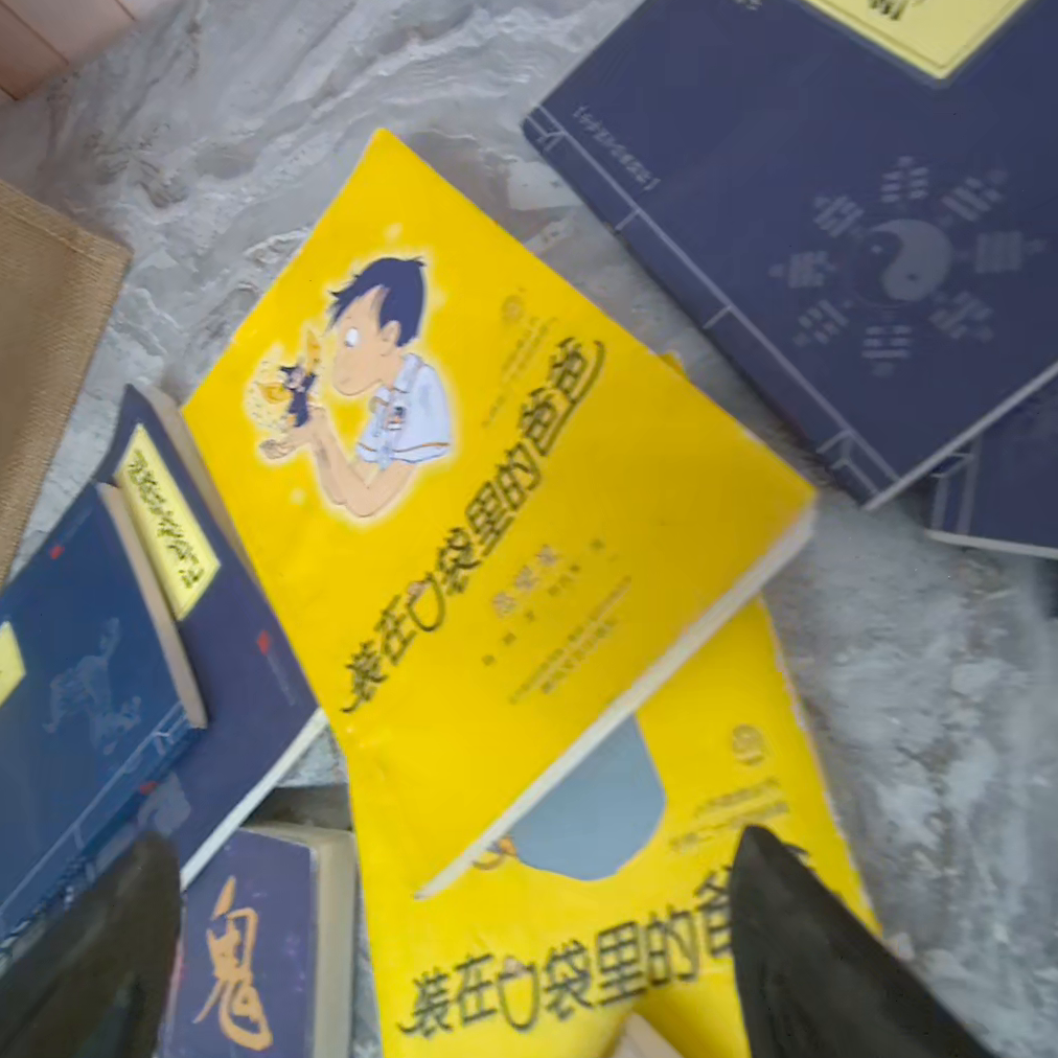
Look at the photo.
**Question:** width of the cover at [508, 512], in cm? Answer in JSON.
**Answer:** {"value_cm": 14.8}

**Question:** How far is the navy book at [940, 111] from where the picture was taken, in cm? Answer in JSON.
**Answer:** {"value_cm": 19.9}

